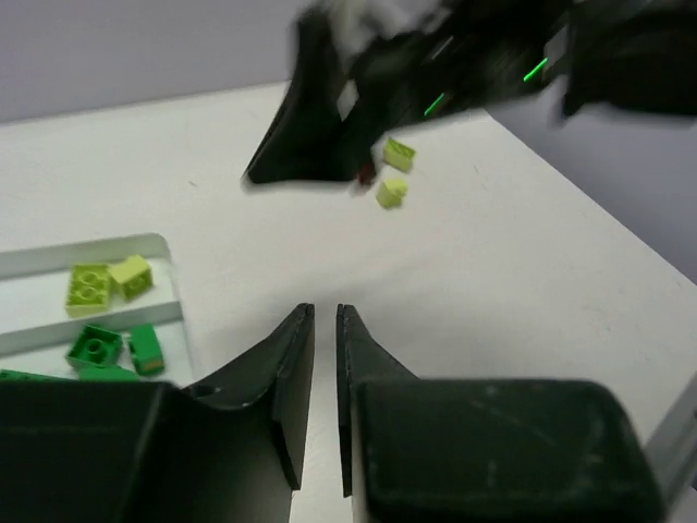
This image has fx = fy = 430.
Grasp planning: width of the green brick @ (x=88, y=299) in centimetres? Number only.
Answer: 3.6
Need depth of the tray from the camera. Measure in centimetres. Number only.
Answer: 35.1
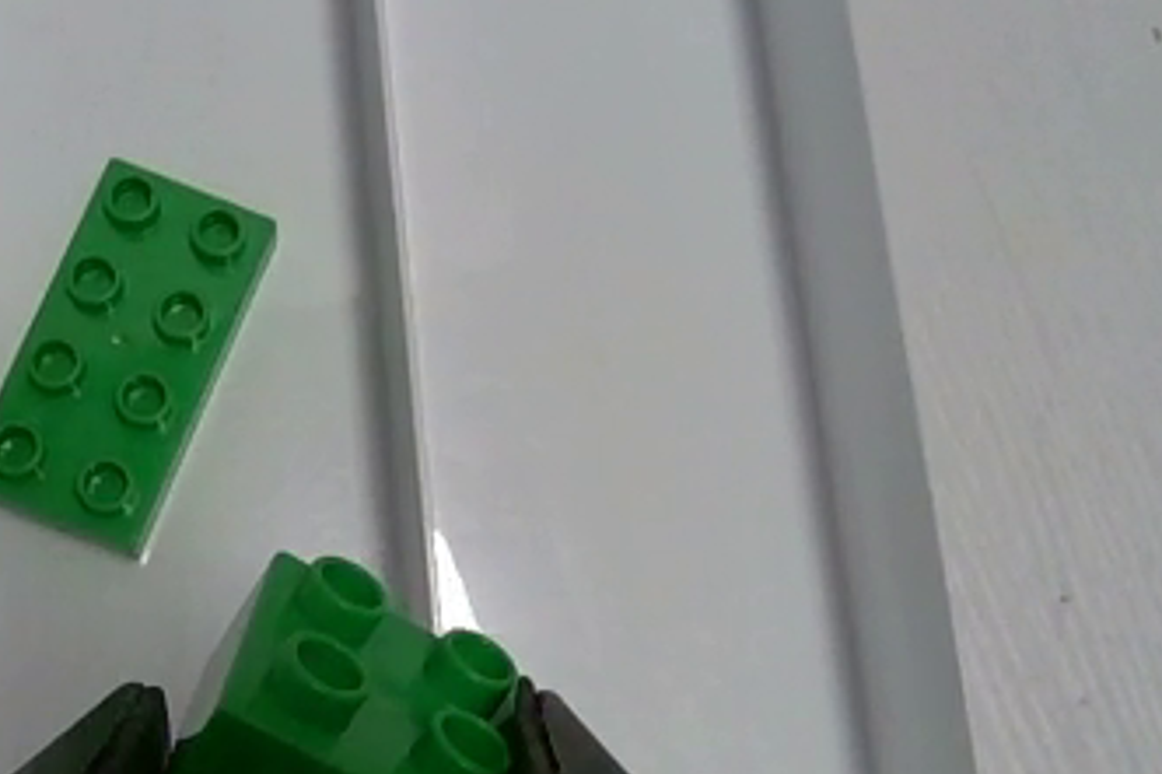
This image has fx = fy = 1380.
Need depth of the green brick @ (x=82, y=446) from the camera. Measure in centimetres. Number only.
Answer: 23.0
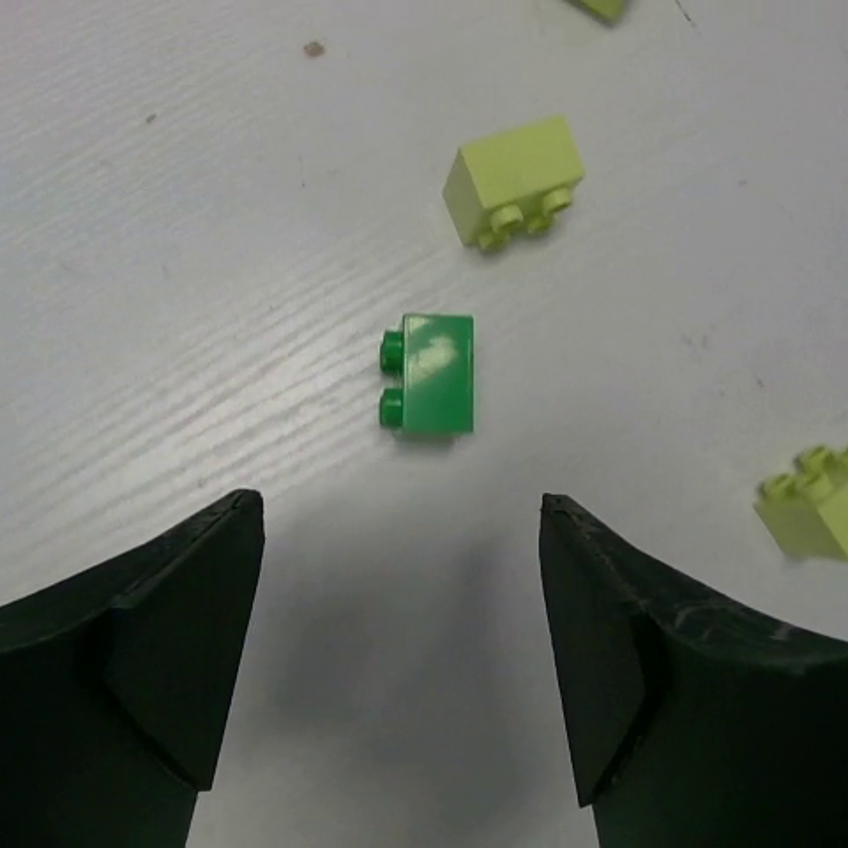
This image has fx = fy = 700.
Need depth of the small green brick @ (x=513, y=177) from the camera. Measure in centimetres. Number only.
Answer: 19.1
